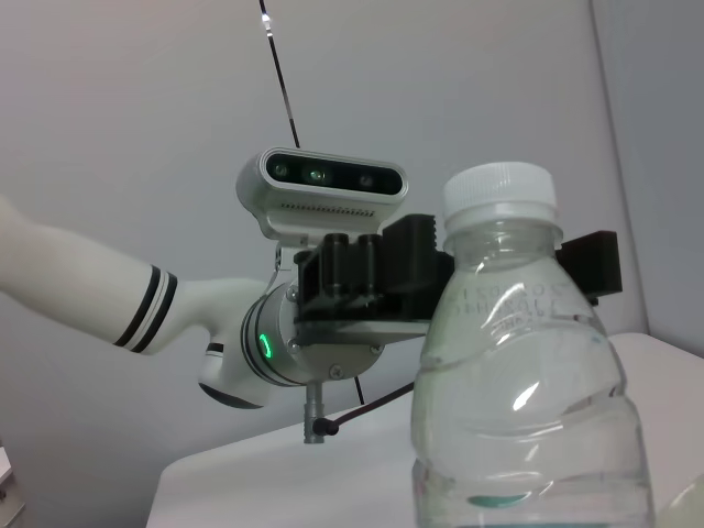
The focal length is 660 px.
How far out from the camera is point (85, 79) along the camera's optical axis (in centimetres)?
70.5

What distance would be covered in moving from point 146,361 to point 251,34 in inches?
14.99

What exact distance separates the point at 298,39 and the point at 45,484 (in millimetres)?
579

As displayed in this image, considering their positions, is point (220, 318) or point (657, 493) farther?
point (657, 493)

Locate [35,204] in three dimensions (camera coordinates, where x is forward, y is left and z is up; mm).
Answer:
(721, 346, 66)

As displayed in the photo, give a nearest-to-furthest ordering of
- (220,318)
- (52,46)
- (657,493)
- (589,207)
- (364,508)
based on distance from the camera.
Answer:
(220,318), (657,493), (364,508), (52,46), (589,207)

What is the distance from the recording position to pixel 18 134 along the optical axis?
0.704 m

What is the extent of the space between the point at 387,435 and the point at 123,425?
306mm

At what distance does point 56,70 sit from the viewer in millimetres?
699

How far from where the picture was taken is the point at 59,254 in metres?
0.399

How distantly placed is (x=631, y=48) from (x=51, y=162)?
2.067 ft

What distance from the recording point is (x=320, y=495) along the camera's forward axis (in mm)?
620

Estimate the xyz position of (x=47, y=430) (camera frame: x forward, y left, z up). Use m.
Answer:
(0.757, 0.350, -0.186)

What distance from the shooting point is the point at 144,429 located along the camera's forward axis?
0.776m

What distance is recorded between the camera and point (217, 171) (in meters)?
0.747

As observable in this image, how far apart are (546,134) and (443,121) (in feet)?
0.407

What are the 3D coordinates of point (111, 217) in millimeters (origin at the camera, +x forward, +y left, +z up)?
(737, 272, 53)

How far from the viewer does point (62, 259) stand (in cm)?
39.9

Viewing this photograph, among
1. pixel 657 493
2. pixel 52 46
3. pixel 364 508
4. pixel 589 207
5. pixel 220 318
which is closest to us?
pixel 220 318

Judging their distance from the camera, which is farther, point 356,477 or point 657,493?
point 356,477

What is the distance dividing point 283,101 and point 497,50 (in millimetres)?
251

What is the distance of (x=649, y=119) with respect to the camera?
2.367ft

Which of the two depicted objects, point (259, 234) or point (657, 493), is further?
point (259, 234)
